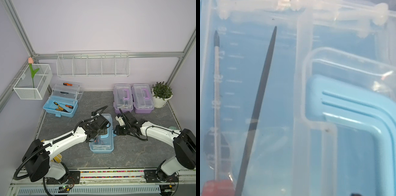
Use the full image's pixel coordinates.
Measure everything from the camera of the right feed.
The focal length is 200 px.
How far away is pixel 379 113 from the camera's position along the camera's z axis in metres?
0.13

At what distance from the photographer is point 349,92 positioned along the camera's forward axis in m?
0.10

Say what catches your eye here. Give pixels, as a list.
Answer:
- blue handle (393, 133)

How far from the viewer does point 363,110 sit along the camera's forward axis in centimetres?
10.7

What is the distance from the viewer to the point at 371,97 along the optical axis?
114mm
